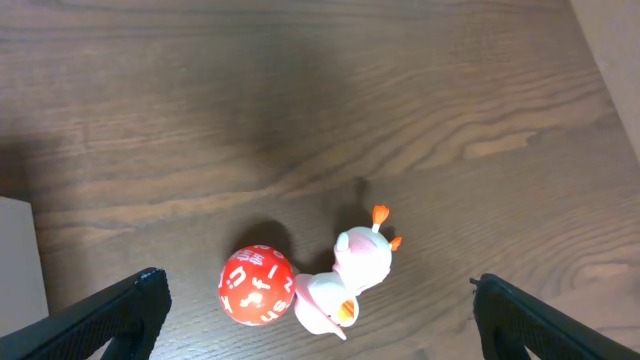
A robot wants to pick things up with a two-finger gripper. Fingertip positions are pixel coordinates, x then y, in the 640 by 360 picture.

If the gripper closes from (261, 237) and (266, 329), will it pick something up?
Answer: Yes

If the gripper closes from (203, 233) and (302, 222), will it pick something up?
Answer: No

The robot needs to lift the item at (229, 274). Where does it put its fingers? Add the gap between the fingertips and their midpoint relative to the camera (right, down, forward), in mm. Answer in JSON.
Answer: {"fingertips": [[209, 308], [299, 260]], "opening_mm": 83, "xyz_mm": [-51, 89, 275]}

